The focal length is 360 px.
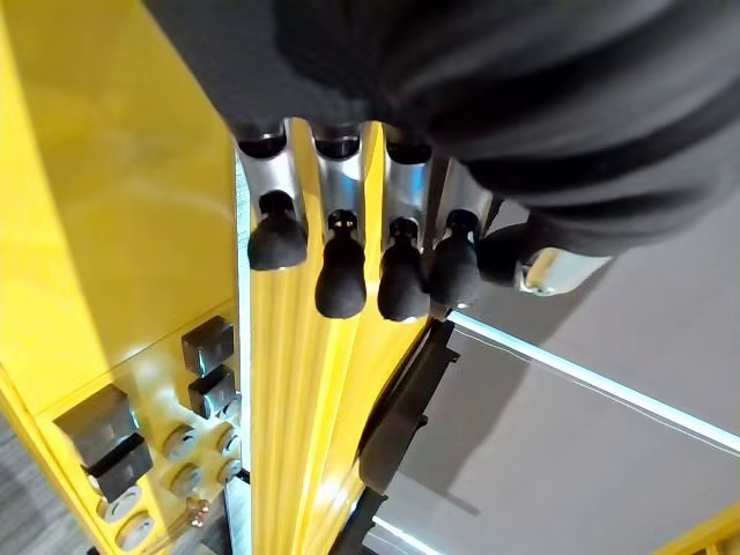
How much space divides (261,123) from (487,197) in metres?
0.063

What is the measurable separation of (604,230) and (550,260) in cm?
2.3

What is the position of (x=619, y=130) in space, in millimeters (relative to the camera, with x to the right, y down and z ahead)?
(35, -24, 53)

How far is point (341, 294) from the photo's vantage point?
10.4 cm

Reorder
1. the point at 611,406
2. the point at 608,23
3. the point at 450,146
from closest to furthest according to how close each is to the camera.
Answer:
1. the point at 608,23
2. the point at 450,146
3. the point at 611,406

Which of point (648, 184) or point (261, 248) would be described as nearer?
point (648, 184)

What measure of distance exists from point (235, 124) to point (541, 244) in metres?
0.085

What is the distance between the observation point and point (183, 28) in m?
0.069

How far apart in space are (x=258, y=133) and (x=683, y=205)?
9.5cm

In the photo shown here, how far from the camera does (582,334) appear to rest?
2.838ft

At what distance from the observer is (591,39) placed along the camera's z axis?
4.5 centimetres

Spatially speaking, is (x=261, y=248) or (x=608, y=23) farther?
(x=261, y=248)

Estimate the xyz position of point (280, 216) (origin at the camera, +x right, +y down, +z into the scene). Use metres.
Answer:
(-0.029, -0.024, 0.108)

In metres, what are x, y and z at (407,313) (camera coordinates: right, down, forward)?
(0.009, 0.005, 0.106)

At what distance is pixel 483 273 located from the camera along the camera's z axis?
0.118 meters

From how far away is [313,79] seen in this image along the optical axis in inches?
3.01

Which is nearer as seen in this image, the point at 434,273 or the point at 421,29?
the point at 421,29

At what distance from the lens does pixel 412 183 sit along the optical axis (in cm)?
11.0

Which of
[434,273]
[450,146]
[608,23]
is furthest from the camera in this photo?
[434,273]

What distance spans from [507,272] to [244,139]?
0.085 m

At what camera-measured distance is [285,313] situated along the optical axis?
7.21 inches

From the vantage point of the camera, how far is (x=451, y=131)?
0.062 m

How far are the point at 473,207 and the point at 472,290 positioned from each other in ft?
0.084
